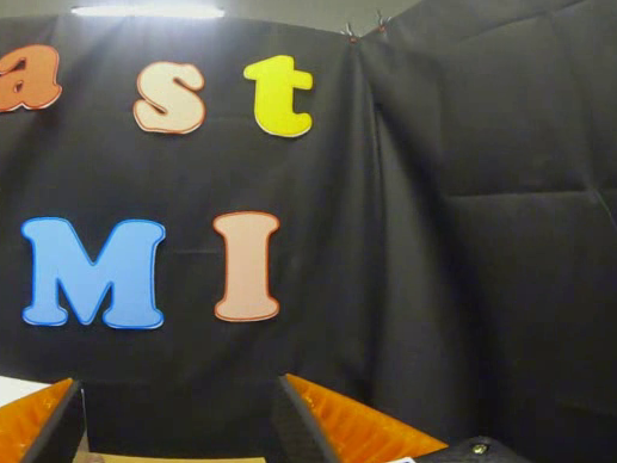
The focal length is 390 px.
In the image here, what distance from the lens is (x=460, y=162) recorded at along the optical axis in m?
0.786

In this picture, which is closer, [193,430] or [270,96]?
[193,430]

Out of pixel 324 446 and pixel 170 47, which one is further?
pixel 170 47

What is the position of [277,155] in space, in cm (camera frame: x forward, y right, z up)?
(96.3, -7.3, 21.8)

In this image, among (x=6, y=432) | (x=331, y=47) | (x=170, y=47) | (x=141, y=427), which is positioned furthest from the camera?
(x=331, y=47)

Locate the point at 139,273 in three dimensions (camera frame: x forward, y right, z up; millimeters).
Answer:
(782, -371, -110)

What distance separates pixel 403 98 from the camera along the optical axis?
0.953 meters

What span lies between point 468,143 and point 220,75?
0.661 metres

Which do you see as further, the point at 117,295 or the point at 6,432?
the point at 117,295

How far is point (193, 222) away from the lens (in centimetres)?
84.7

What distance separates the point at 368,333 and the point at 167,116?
0.775 meters

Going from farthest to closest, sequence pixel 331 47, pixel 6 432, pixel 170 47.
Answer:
pixel 331 47, pixel 170 47, pixel 6 432

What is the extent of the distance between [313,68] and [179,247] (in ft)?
2.360

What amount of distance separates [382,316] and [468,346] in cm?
23.7

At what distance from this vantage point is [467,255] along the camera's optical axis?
75.1cm

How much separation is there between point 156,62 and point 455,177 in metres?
0.807

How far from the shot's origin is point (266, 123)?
963 millimetres

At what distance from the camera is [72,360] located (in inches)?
27.35

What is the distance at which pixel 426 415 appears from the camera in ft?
2.287

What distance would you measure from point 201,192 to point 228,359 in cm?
45.3

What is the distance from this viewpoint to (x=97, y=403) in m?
0.702

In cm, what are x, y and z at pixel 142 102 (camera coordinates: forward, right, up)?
(83.4, -39.3, 37.2)

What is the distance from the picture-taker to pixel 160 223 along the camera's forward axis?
816 mm
